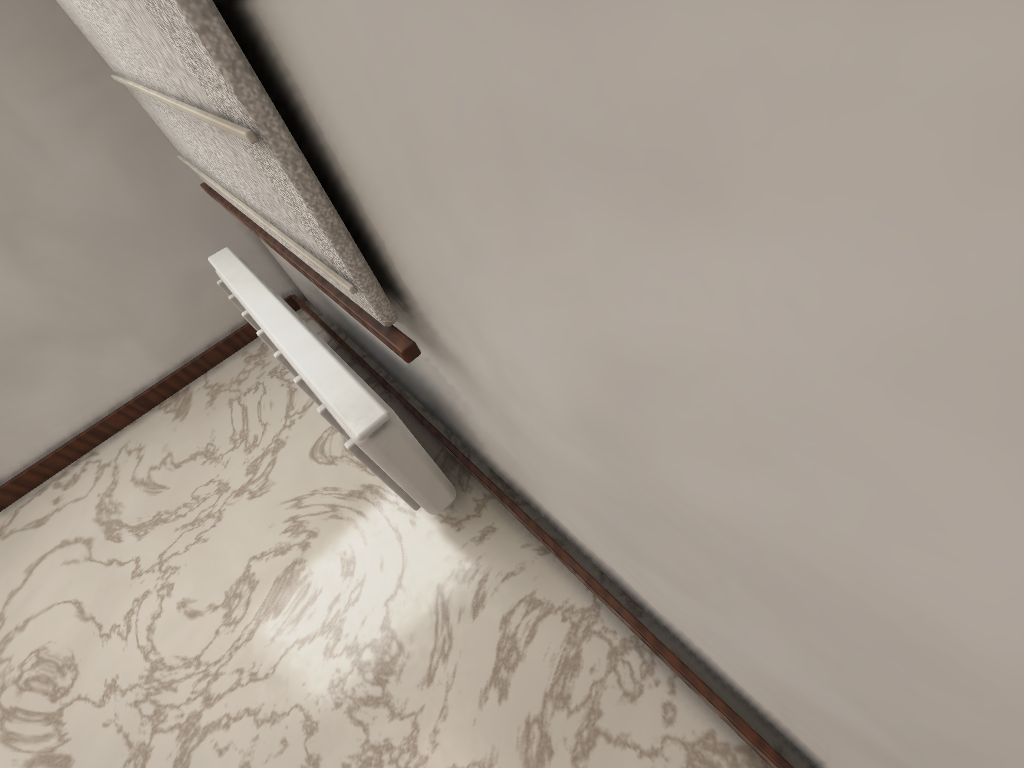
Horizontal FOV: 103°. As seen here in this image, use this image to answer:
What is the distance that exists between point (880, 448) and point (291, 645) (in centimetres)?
133.0

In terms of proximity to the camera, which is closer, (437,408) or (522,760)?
(522,760)

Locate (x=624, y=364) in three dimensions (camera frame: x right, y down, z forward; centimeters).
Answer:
(8.7, -1.5, 31.7)

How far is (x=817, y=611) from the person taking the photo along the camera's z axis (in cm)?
35.3

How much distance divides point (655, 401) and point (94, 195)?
2001mm

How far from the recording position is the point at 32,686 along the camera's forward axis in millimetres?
1157

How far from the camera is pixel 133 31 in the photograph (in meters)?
0.562

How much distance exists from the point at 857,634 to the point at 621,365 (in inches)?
11.44

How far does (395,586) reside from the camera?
3.628 feet

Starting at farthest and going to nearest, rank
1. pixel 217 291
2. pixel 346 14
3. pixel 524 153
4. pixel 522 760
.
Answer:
1. pixel 217 291
2. pixel 522 760
3. pixel 346 14
4. pixel 524 153

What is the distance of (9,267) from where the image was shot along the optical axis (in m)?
1.351

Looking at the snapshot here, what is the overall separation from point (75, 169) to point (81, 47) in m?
0.358

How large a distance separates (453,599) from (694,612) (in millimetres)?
632

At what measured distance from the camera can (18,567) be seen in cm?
142.9

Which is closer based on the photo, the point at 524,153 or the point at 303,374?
the point at 524,153

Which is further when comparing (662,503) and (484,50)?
(662,503)

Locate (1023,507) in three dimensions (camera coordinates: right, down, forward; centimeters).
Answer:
(21.1, 5.1, 16.8)

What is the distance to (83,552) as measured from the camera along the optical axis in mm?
1407

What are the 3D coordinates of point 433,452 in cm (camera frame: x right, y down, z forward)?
(-25.8, 22.6, 134.3)

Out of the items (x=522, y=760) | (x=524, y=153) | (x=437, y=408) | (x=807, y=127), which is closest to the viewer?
(x=807, y=127)

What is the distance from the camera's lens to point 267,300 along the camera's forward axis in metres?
1.147

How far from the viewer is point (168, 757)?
3.207 ft

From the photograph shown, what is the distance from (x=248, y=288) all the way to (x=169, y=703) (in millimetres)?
1123
